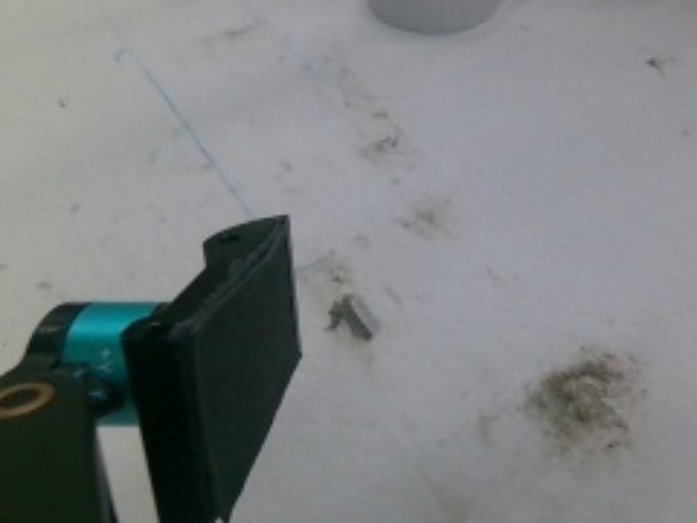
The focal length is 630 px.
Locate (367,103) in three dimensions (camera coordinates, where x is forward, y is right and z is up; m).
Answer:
(0.237, 0.008, 0.059)

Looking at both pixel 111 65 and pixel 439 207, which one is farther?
pixel 111 65

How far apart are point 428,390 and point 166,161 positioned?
0.408ft

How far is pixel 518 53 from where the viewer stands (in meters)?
0.25

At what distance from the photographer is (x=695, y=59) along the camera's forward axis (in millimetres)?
238

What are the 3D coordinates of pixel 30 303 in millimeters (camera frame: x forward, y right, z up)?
(190, -87, -11)

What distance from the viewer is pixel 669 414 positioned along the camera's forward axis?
146 mm

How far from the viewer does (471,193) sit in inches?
7.93

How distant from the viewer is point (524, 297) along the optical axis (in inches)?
6.82

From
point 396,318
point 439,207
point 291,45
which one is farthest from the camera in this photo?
point 291,45

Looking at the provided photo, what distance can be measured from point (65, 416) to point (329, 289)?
11.8cm

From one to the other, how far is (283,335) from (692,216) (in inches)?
5.87

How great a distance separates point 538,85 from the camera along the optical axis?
0.24 metres

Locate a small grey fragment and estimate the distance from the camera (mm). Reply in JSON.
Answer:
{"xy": [352, 318], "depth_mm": 175}

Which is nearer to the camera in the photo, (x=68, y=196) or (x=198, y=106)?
(x=68, y=196)

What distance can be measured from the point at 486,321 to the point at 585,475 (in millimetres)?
48

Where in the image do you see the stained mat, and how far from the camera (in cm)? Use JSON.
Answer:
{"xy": [593, 146], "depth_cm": 21.0}

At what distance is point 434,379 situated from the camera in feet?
0.53

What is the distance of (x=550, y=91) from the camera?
0.23 metres
